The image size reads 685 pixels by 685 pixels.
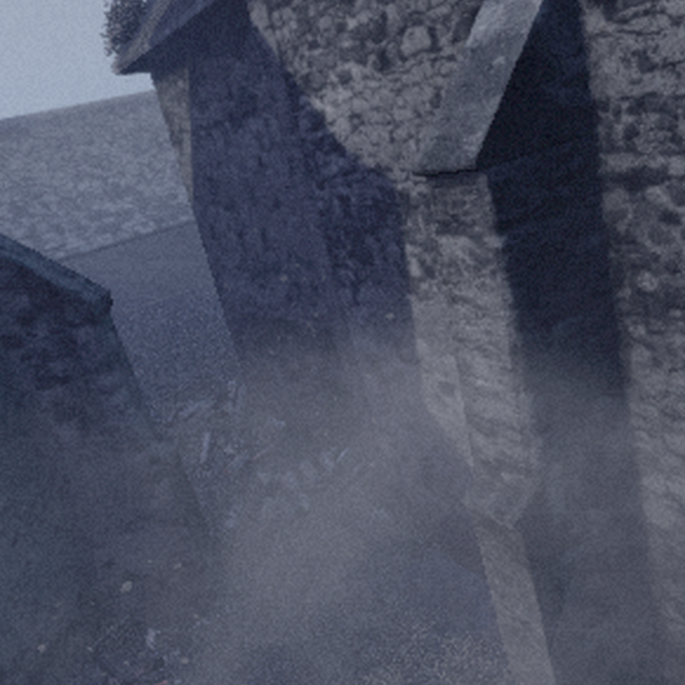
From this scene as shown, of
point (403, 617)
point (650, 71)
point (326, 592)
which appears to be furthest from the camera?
point (326, 592)

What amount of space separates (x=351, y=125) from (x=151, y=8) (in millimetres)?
7495

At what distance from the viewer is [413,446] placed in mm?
8854

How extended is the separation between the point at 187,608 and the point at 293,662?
2097mm

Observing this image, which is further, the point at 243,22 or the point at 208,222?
the point at 208,222

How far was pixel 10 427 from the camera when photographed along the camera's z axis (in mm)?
7970

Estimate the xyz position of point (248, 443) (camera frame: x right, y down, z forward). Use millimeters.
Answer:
(-1753, 1939, 14239)

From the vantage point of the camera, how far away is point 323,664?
7.32 m

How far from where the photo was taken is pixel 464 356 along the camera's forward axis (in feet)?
17.9

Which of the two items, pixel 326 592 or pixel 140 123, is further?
pixel 140 123

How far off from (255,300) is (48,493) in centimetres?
599

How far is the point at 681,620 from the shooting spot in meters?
5.88

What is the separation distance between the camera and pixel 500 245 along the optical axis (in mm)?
4813

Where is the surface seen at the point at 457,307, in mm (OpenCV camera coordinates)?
(829, -241, 5343)

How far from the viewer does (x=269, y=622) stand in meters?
8.21

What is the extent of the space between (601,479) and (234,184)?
28.4 feet

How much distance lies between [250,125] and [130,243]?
2325 cm

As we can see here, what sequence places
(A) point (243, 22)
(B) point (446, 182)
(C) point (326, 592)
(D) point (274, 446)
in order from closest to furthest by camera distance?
(B) point (446, 182) → (C) point (326, 592) → (A) point (243, 22) → (D) point (274, 446)

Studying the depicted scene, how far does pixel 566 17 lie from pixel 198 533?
669 cm

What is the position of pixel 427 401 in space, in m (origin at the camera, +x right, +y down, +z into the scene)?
(0.94, 0.66, 8.21)

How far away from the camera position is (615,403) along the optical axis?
557cm

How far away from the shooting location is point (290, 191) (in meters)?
10.9
